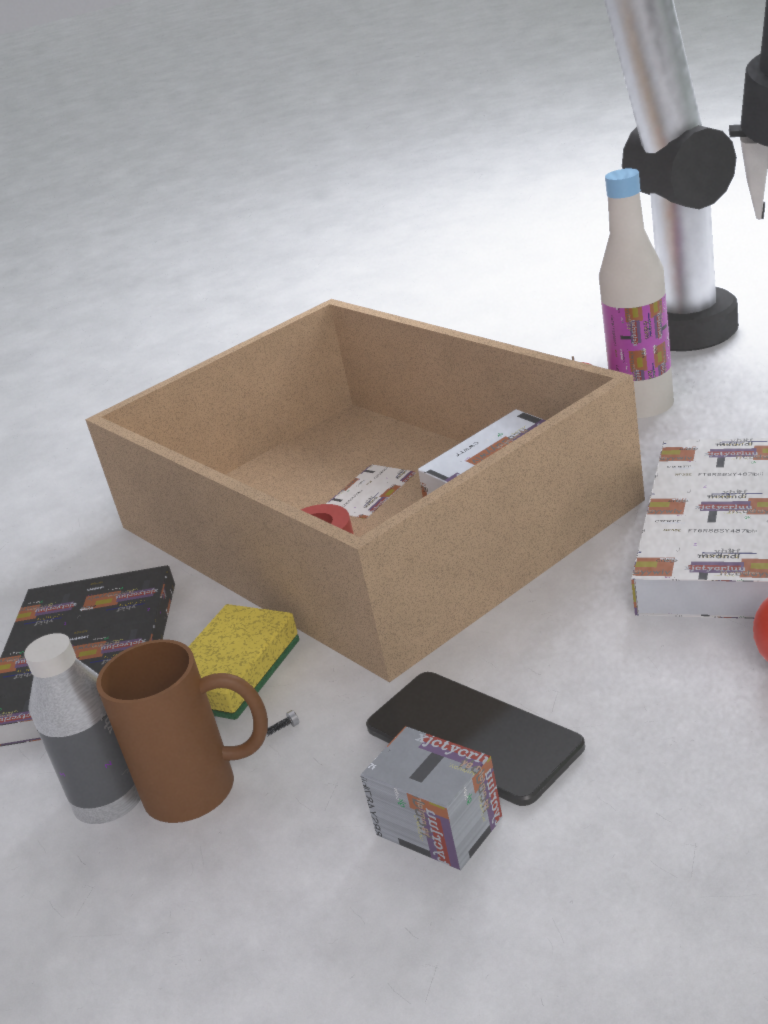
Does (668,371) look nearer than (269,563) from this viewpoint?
No

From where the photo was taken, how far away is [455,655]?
93.3 cm

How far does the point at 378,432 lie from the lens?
126.8 cm

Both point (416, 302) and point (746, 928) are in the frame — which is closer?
point (746, 928)

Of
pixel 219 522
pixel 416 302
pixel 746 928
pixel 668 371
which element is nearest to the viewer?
pixel 746 928

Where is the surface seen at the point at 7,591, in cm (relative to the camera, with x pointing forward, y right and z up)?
(114.1, -34.8, -7.4)

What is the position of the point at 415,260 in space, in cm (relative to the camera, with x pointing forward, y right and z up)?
(169.9, 4.3, 34.6)

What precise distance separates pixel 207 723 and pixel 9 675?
24.6 centimetres

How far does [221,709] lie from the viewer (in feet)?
3.003

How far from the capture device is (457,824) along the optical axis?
737 millimetres

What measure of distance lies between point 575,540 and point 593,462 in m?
0.067

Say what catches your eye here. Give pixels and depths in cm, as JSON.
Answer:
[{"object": "bottle", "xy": [78, 732], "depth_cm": 80.8}, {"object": "card", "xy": [371, 490], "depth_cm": 116.6}]

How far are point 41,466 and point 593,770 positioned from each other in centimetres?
78.9

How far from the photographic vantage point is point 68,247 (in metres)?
2.081

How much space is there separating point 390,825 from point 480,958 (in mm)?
108

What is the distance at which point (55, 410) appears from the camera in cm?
148.7

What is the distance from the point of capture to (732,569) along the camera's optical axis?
0.901 metres

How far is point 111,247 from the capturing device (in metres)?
2.032
